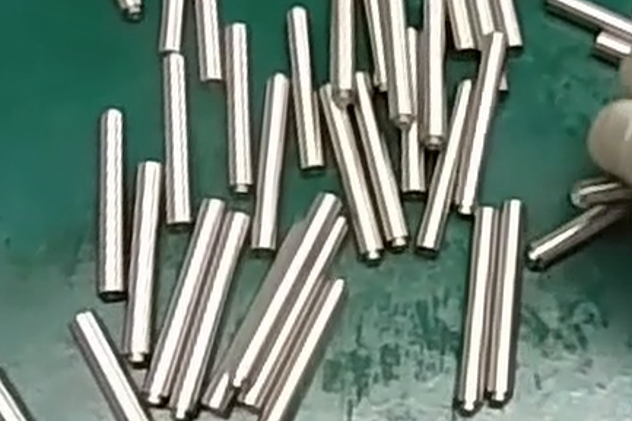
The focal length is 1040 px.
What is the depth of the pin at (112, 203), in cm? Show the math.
Edge pixels: (111, 108), (111, 300)
Real size ≈ 5.5 cm
Size in the image = 300 − 108 = 192 px
Distance = focal length × real size ÷ size in the image = 1040 × 5.5 ÷ 192 = 29.8 cm
